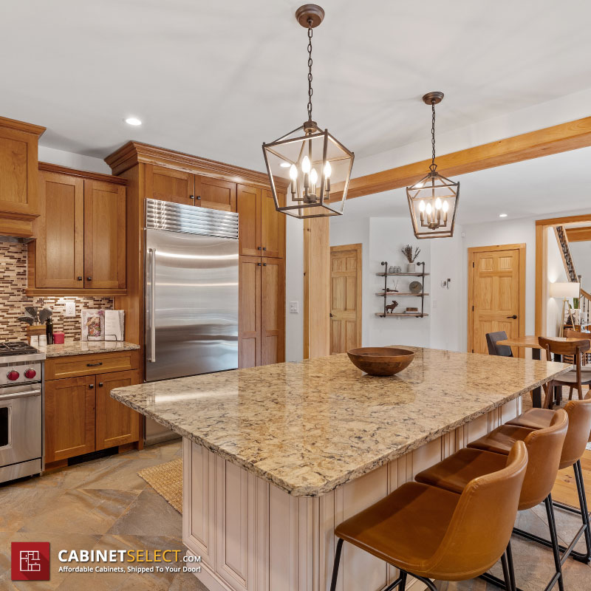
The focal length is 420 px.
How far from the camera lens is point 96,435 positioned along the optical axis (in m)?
3.25

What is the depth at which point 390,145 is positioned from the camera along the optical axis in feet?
11.4

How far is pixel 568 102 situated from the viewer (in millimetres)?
2633

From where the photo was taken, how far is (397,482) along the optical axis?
63.0 inches

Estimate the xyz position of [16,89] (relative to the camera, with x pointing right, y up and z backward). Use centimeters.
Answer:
(-173, 128, -258)

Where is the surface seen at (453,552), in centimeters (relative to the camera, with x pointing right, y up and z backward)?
(37, -61, -99)

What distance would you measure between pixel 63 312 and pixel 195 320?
3.81 ft

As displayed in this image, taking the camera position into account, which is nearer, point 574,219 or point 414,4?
point 414,4

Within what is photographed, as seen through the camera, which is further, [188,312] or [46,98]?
[188,312]

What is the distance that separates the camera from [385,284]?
265 inches

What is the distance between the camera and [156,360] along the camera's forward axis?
3500 millimetres

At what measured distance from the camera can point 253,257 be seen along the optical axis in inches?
166

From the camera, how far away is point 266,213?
14.2 ft

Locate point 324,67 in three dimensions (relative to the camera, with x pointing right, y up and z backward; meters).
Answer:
(0.16, 1.27, -2.30)

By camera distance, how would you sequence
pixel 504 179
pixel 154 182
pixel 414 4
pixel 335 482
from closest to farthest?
pixel 335 482
pixel 414 4
pixel 154 182
pixel 504 179

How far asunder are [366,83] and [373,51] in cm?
32

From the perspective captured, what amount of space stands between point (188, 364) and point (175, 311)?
492mm

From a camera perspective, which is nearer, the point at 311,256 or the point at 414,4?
the point at 414,4

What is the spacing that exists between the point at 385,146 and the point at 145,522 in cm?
325

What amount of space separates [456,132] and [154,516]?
3361 mm

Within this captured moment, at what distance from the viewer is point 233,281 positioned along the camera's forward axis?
3975 millimetres

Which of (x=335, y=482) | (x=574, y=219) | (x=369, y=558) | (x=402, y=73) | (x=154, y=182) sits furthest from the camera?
(x=574, y=219)

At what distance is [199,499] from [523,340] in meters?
4.22
